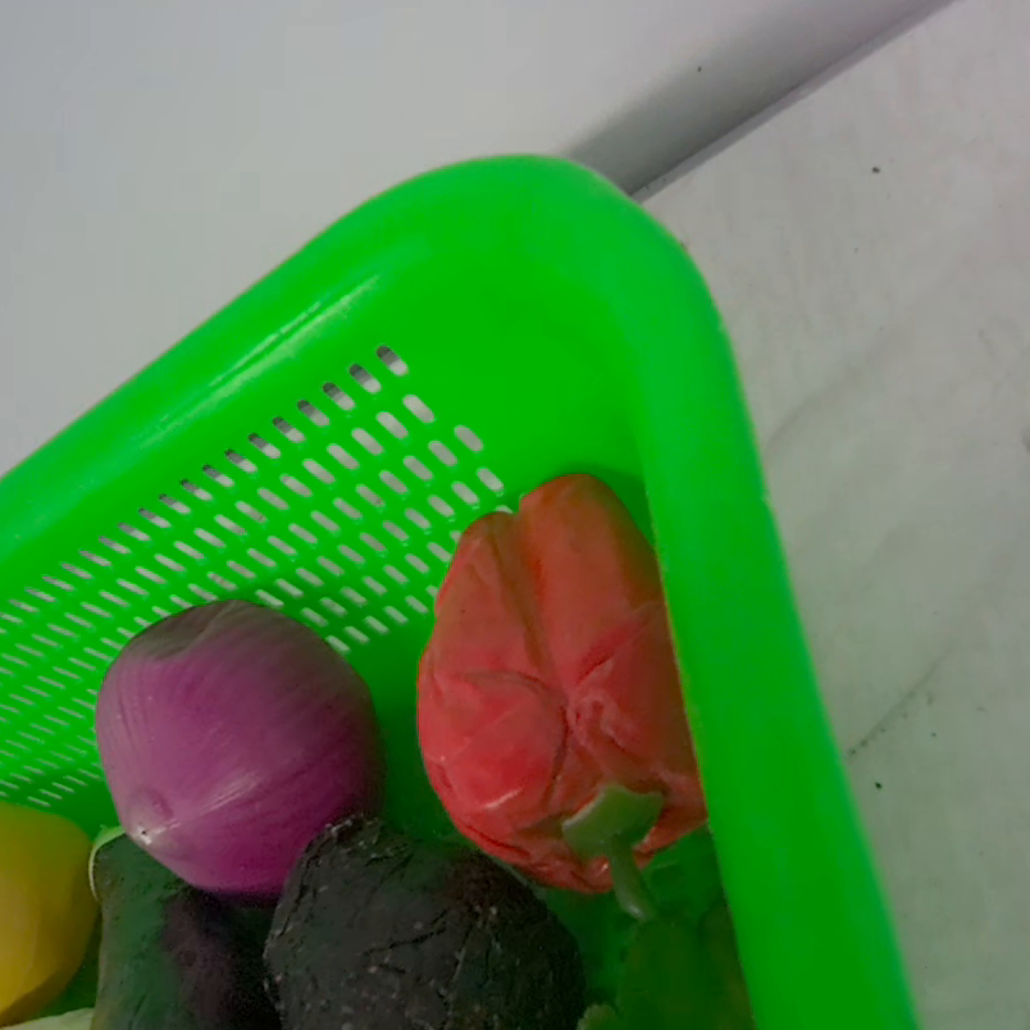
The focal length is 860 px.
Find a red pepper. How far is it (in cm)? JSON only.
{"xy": [547, 682], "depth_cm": 16.6}
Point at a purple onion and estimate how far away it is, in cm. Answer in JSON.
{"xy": [240, 741], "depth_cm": 19.9}
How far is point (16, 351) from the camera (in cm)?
29.9
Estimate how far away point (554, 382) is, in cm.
18.0
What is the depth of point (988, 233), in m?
0.20
